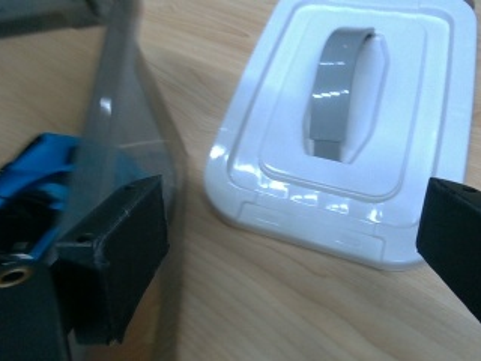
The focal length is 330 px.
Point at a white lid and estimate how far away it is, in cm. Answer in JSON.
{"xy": [340, 206], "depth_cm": 21.1}
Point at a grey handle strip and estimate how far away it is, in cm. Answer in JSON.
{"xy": [344, 41], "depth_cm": 21.9}
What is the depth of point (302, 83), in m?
0.27
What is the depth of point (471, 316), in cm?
18.1
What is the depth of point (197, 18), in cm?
32.4
